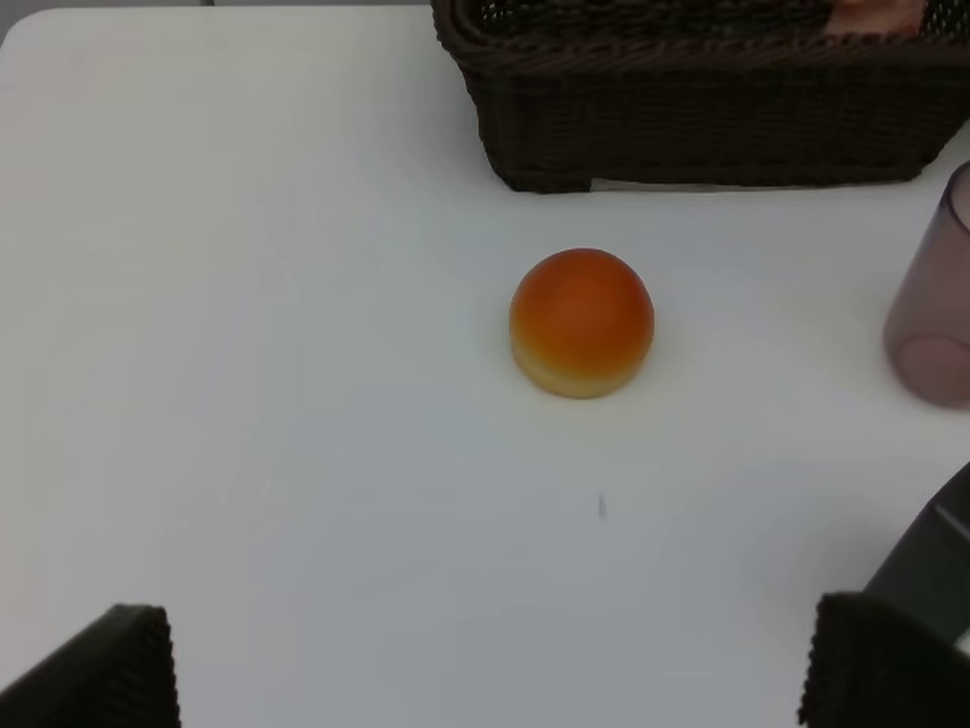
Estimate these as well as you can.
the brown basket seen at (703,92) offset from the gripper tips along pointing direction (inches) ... 14.8
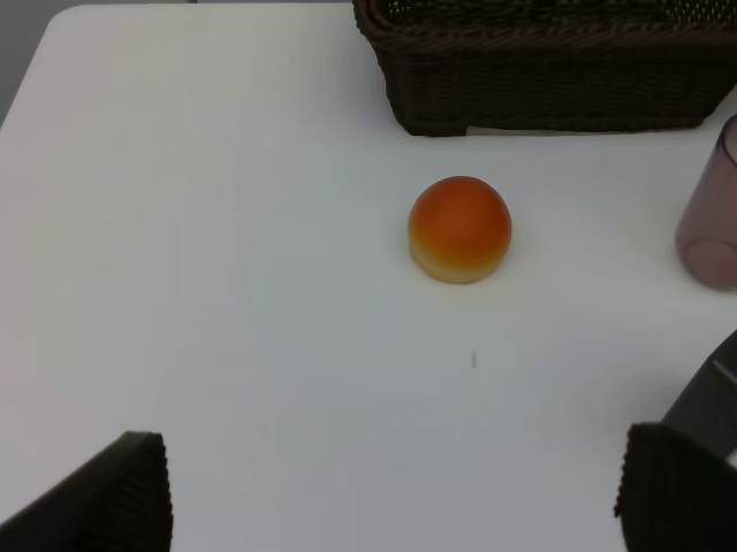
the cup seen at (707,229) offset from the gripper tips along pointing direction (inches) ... 11.5
